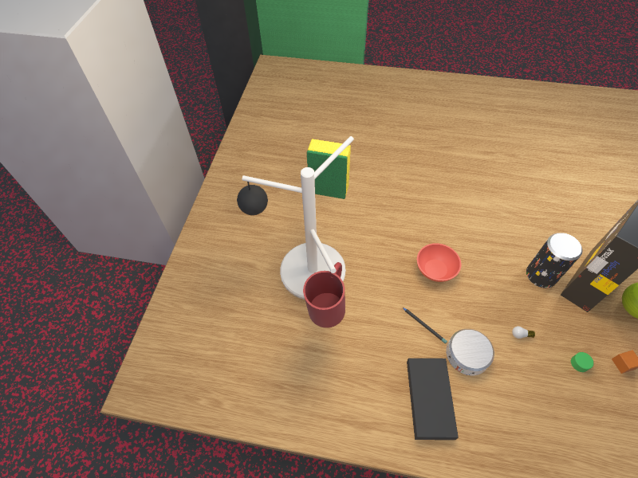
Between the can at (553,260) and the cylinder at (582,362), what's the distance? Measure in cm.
19.9 cm
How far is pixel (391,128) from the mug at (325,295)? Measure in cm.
63.1 cm
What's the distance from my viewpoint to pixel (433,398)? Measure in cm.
79.4 cm
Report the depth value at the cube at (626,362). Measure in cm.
81.9 cm
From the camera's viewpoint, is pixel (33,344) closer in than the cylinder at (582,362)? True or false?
false
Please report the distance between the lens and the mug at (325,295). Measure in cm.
81.1 cm
